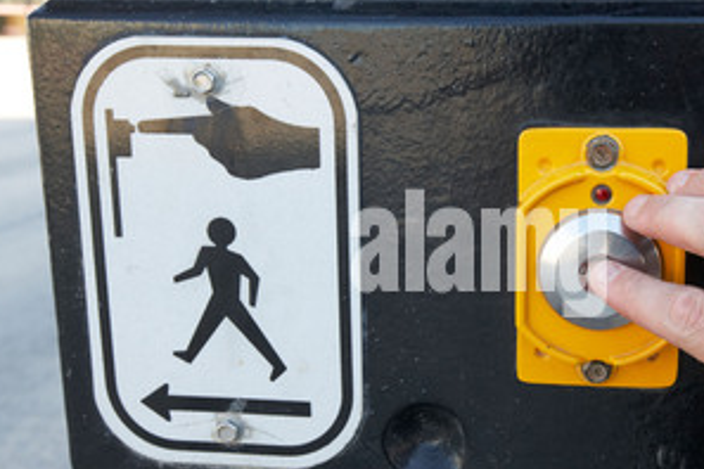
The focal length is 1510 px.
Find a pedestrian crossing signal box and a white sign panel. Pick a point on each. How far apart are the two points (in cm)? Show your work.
Pedestrian crossing signal box: pixel (404, 193), depth ≈ 61.4 cm
White sign panel: pixel (219, 247), depth ≈ 62.6 cm
Difference across the image ≈ 8.0 cm
Depth difference = 62.6 - 61.4 = 1.2 cm
Total distance = √(difference across the image² + depth difference²) = √(8.0² + 1.2²) = 8.1 cm
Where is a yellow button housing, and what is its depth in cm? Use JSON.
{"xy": [562, 197], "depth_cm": 60.7}
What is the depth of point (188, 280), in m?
0.632
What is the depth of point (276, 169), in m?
0.618
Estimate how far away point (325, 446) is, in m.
0.646
